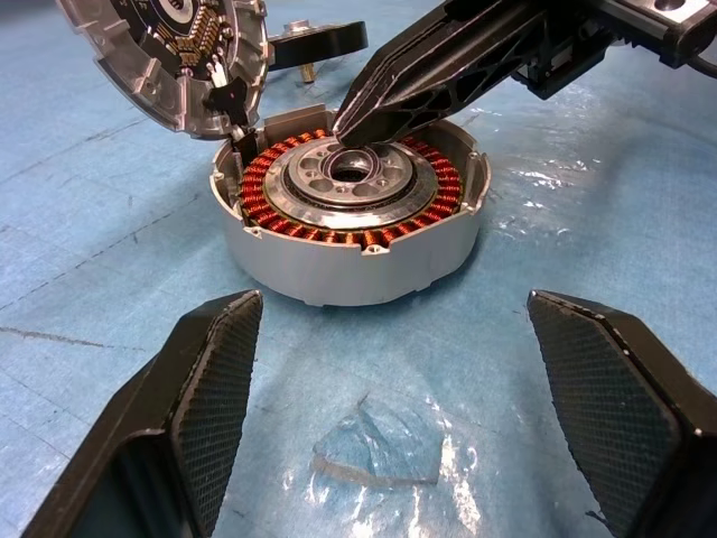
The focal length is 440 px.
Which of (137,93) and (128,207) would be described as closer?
(137,93)

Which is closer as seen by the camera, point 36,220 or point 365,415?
point 365,415

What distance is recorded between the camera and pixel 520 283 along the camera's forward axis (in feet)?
0.523

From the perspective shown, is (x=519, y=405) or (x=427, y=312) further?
(x=427, y=312)

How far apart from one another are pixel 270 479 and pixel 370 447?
2.6 cm

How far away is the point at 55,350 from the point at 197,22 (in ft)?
0.390

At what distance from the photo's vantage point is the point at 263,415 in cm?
12.2

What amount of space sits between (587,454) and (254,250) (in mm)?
100

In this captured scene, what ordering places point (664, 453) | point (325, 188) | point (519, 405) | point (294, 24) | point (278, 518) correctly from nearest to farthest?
point (664, 453) → point (278, 518) → point (519, 405) → point (325, 188) → point (294, 24)

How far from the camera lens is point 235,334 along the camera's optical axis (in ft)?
0.289

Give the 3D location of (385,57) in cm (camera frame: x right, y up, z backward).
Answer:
(0.9, 7.2, -14.7)

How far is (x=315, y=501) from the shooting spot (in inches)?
4.20

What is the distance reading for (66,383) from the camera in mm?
130

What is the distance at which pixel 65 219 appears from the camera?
0.188m

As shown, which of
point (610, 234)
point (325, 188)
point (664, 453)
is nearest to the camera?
point (664, 453)

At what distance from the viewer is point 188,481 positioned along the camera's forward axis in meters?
0.064

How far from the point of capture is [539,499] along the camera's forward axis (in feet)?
0.350

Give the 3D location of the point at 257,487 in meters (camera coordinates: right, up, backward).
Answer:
(-0.025, -0.053, -0.109)

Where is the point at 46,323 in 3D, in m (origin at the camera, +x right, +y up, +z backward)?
(-0.104, -0.017, -0.146)

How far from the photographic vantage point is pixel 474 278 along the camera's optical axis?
16.1 cm

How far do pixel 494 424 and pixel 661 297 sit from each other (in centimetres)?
8.3

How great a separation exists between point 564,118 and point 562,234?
0.111 meters

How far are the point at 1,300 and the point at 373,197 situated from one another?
0.135 meters
